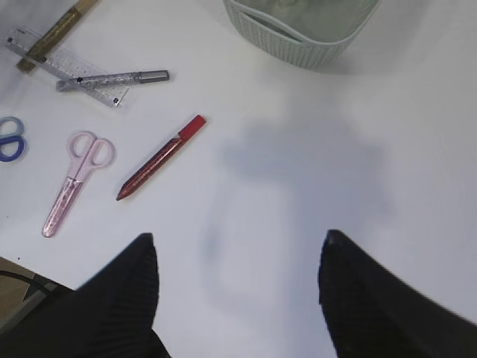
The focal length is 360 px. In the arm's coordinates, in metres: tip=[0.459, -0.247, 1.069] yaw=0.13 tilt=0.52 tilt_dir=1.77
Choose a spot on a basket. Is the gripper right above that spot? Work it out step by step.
Basket: pixel (299, 37)
Where the gripper would land: (241, 210)
Offset right in the picture ≈ 0.055 m
Offset up in the picture ≈ 0.160 m
Picture right, in the arm's axes = (cos(yaw), sin(yaw)) = (cos(0.13), sin(0.13)) = (0.992, 0.130)
Picture up, in the arm's axes = (-sin(yaw), cos(yaw)) = (-0.130, 0.992)
Move = offset right × picture right + offset up × picture up = 0.055 × (0.992, 0.130) + 0.160 × (-0.130, 0.992) = (0.034, 0.166) m
Target = tip + move = (0.459, -0.247) + (0.034, 0.166) = (0.493, -0.081) m
Distance to move = √(0.034² + 0.166²) = 0.169 m
Lined up (within 0.02 m)? 0.169 ≥ 0.02, so no
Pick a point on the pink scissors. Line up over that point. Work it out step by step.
Pink scissors: pixel (74, 180)
Where the gripper would land: (241, 210)
Offset right in the picture ≈ -0.188 m
Offset up in the picture ≈ 0.037 m
Picture right, in the arm's axes = (cos(yaw), sin(yaw)) = (cos(0.13), sin(0.13)) = (0.992, 0.130)
Picture up, in the arm's axes = (-sin(yaw), cos(yaw)) = (-0.130, 0.992)
Move = offset right × picture right + offset up × picture up = -0.188 × (0.992, 0.130) + 0.037 × (-0.130, 0.992) = (-0.191, 0.012) m
Target = tip + move = (0.459, -0.247) + (-0.191, 0.012) = (0.268, -0.235) m
Distance to move = √((-0.191)² + 0.012²) = 0.191 m
Lined up already (within 0.02 m)? 0.191 ≥ 0.02, so no
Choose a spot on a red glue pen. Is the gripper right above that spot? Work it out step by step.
Red glue pen: pixel (161, 158)
Where the gripper would land: (241, 210)
Offset right in the picture ≈ -0.088 m
Offset up in the picture ≈ 0.059 m
Picture right, in the arm's axes = (cos(yaw), sin(yaw)) = (cos(0.13), sin(0.13)) = (0.992, 0.130)
Picture up, in the arm's axes = (-sin(yaw), cos(yaw)) = (-0.130, 0.992)
Move = offset right × picture right + offset up × picture up = -0.088 × (0.992, 0.130) + 0.059 × (-0.130, 0.992) = (-0.095, 0.047) m
Target = tip + move = (0.459, -0.247) + (-0.095, 0.047) = (0.364, -0.200) m
Distance to move = √((-0.095)² + 0.047²) = 0.106 m
Lined up (within 0.02 m)? 0.106 ≥ 0.02, so no
